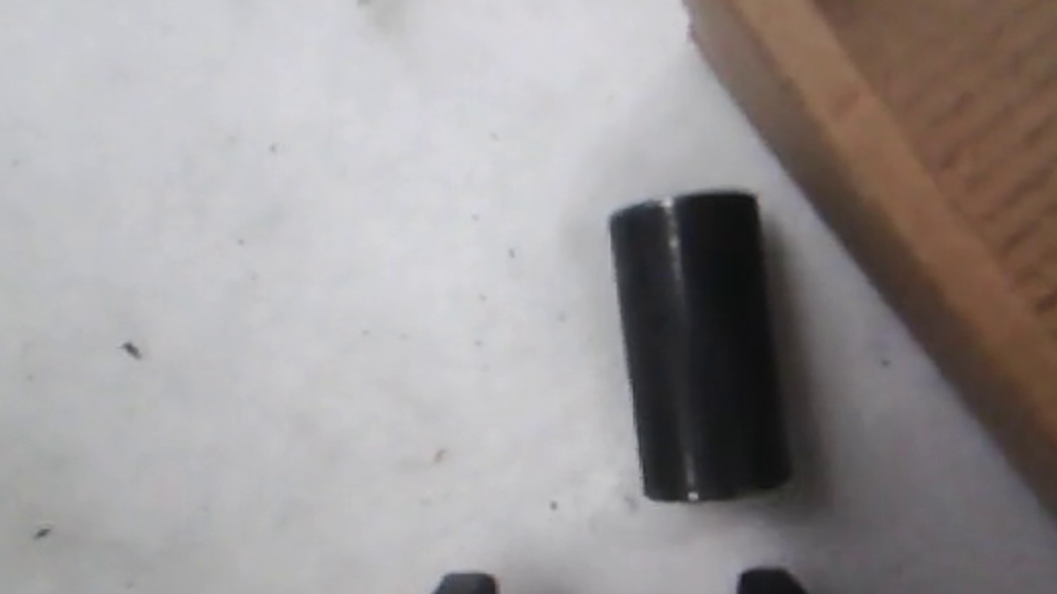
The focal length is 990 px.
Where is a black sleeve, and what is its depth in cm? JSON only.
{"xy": [698, 349], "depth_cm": 11.0}
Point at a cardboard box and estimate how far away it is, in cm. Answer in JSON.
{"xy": [871, 181], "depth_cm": 8.3}
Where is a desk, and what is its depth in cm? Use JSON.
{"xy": [254, 228], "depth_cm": 12.8}
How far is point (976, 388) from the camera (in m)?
0.10
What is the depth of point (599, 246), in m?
0.12
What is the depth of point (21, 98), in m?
0.13
